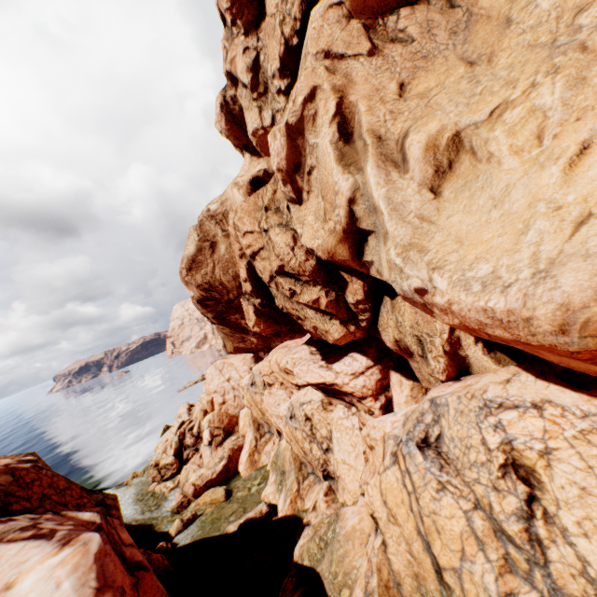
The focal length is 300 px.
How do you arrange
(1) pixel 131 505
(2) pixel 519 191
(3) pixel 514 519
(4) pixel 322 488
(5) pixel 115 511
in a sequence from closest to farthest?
1. (2) pixel 519 191
2. (3) pixel 514 519
3. (5) pixel 115 511
4. (4) pixel 322 488
5. (1) pixel 131 505

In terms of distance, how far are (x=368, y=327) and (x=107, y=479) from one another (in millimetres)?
49935

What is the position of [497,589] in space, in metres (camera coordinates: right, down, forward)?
(4.18, 6.10, 6.26)

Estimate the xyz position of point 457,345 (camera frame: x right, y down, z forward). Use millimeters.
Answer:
(5316, 1574, 9977)

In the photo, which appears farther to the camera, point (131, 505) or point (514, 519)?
point (131, 505)

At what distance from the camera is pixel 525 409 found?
23.5ft

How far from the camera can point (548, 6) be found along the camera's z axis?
7.45m

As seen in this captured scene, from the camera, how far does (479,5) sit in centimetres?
948

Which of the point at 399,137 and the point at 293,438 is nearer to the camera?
the point at 399,137

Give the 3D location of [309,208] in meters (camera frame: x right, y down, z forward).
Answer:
(0.39, -3.28, 10.87)

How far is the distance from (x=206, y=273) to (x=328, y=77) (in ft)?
64.9

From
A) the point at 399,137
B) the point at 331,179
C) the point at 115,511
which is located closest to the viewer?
the point at 399,137

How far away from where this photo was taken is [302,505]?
2138 centimetres

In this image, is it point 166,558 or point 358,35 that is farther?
point 166,558

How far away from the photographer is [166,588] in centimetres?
1873

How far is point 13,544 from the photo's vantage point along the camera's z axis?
8.87m

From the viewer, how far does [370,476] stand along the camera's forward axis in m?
11.3

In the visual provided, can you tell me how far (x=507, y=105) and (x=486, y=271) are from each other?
4.17 metres

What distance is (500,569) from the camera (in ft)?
20.9

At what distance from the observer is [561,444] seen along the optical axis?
6.45 meters

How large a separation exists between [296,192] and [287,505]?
21.4m

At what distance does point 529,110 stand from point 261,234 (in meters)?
9.68

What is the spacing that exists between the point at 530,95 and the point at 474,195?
241cm
